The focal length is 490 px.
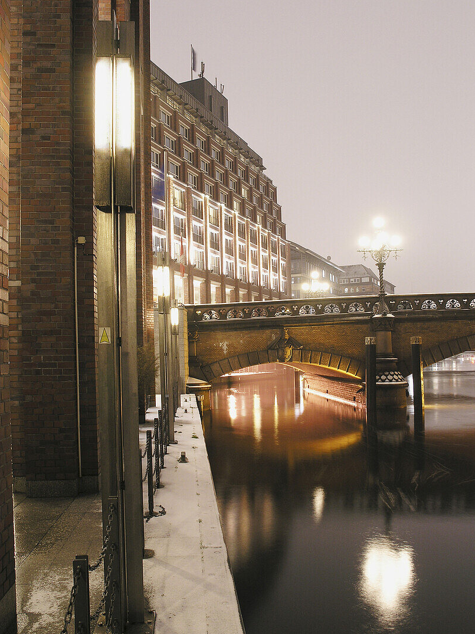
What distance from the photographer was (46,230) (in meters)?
6.74

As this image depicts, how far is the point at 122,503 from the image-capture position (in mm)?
3598

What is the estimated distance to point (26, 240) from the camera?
6715 millimetres

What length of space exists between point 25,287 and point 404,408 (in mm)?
18121

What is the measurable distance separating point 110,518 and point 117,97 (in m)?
3.06

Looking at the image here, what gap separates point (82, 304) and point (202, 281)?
39.1 meters

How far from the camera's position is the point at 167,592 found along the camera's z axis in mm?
4268

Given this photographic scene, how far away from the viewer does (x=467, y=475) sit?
46.3 ft

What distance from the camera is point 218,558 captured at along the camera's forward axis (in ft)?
16.9

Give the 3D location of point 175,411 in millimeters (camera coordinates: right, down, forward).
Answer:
(-2062, 3130, 16167)

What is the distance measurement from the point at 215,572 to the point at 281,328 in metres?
17.7

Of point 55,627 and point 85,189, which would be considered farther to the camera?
point 85,189

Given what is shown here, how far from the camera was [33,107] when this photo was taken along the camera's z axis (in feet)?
22.4

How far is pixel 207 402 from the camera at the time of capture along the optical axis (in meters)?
26.6

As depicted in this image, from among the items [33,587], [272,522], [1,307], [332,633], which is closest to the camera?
[1,307]

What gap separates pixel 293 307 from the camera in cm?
2235

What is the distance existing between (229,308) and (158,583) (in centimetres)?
1820

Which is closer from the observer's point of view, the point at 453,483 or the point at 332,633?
the point at 332,633

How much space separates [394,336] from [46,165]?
1826 centimetres

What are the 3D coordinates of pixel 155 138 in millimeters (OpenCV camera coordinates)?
(-6677, -14531, 39545)

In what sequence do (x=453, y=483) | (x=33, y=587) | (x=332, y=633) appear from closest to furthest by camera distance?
1. (x=33, y=587)
2. (x=332, y=633)
3. (x=453, y=483)

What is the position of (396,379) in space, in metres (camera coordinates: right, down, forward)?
(7.12, 2.81, 21.74)

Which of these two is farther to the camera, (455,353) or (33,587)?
(455,353)
